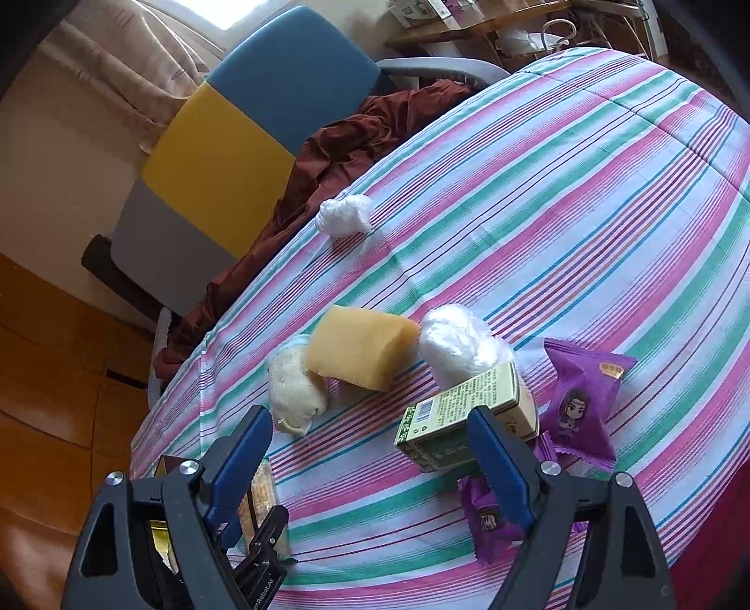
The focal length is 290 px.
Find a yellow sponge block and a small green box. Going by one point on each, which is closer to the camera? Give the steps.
Yellow sponge block: at (355, 346), depth ≈ 19.8 cm
Small green box: at (431, 437), depth ≈ 13.4 cm
Comparison: 13.4 < 19.8
Answer: small green box
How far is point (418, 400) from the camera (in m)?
0.192
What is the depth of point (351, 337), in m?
0.203
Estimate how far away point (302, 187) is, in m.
0.457
